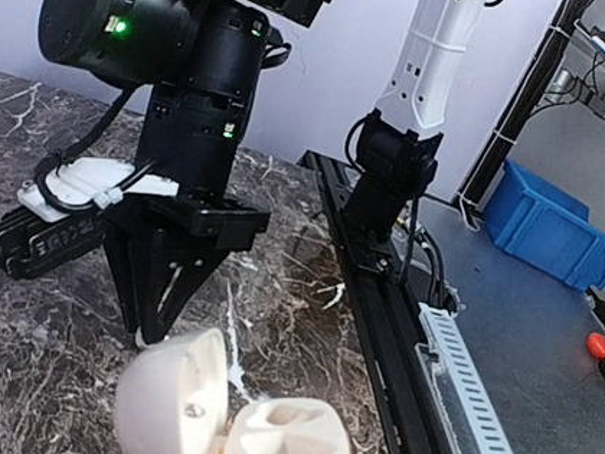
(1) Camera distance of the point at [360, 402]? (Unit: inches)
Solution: 13.8 in
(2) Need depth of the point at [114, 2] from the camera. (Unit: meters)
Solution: 0.181 m
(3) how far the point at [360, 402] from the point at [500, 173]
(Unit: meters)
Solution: 0.596 m
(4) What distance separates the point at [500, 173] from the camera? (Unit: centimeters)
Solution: 81.4 cm
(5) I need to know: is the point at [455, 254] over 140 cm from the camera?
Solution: no
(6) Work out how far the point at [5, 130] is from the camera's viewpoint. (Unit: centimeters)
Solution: 45.7 cm
